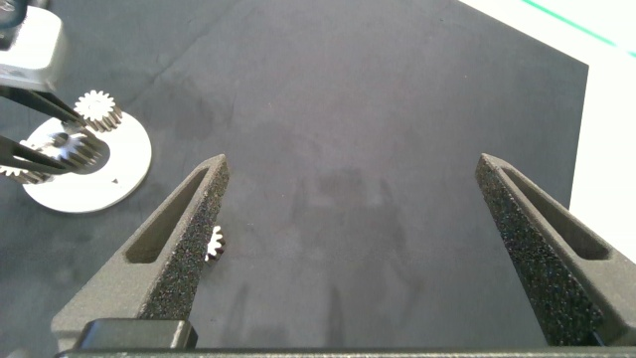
- The point at <59, 172> closer than 200 millimetres to the lens? Return a boolean.
- False
- Where in the image do you see the plate, and how far from the camera (in mm)?
- <94, 179>, 376 millimetres
